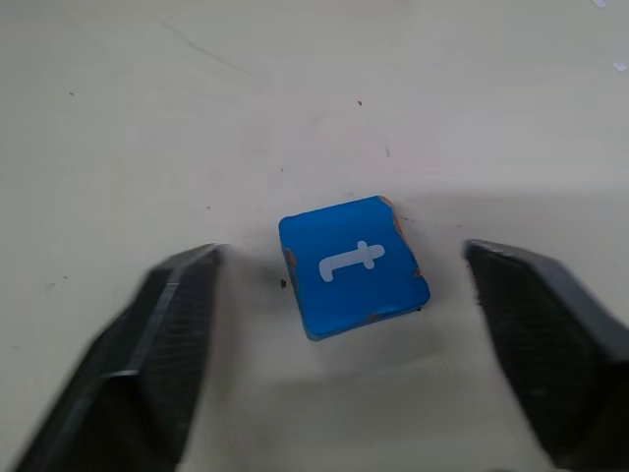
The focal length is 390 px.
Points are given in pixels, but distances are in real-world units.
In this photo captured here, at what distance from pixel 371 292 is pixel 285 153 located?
59 mm

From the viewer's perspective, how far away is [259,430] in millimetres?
90

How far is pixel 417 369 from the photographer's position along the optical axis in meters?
0.099

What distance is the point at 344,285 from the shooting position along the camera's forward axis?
9.7 centimetres

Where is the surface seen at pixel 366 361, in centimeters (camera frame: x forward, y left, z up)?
(10.1, -1.5, -3.3)

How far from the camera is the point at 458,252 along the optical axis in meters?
0.114

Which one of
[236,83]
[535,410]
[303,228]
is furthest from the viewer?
[236,83]

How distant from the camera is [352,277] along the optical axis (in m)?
0.098

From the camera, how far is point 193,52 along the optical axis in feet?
0.499

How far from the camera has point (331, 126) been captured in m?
0.136

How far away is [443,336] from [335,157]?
0.216ft

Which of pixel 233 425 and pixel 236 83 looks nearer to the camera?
pixel 233 425

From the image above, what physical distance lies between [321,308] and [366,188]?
0.160 ft

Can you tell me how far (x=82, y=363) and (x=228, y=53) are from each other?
12.9 cm

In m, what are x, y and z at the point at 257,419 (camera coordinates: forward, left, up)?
(0.091, 0.013, -0.043)

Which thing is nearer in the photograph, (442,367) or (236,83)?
(442,367)

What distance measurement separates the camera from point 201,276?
0.285 feet

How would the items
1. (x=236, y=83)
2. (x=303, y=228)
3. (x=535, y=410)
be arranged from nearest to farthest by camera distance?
(x=535, y=410)
(x=303, y=228)
(x=236, y=83)

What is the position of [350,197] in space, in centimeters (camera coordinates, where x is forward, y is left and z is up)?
(12.5, -1.3, 1.2)

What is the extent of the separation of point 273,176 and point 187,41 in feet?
0.246

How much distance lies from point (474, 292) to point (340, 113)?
7.6 cm

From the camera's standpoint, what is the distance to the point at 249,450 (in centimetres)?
8.7

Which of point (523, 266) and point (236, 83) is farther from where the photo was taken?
point (236, 83)
